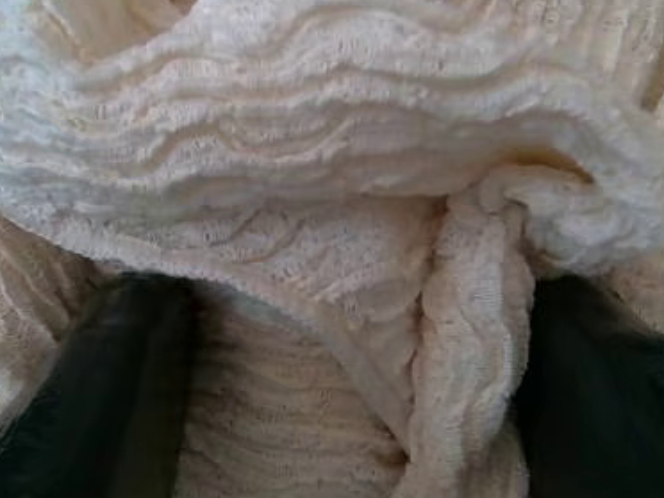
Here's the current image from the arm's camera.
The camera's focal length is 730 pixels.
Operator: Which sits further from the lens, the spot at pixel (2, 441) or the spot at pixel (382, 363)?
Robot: the spot at pixel (382, 363)
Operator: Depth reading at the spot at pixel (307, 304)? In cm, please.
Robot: 7.6cm
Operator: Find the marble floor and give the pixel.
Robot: I'd need a view that shows the marble floor, and this one doesn't.
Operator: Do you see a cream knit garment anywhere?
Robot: yes
